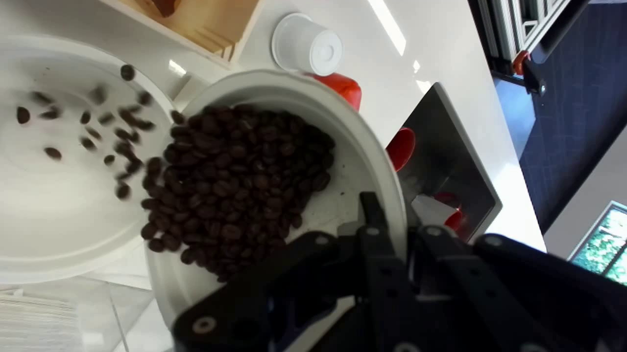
Estimate how far from the lens the tilted bowl at <355, 170> is.
(A) 12.3 in
(B) 3.9 in
(C) 6.9 in
(D) 2.2 in
C
Estimate how far from the lens the surface at <377, 317> is.
(A) 1.9 in
(B) 1.2 in
(C) 5.0 in
(D) 3.1 in
D
Estimate how far from the lens the surface at <323, 297> is.
(A) 4.9 in
(B) 7.0 in
A
Estimate how far from the lens the surface at <504, 303> is.
(A) 3.3 in
(B) 4.7 in
A
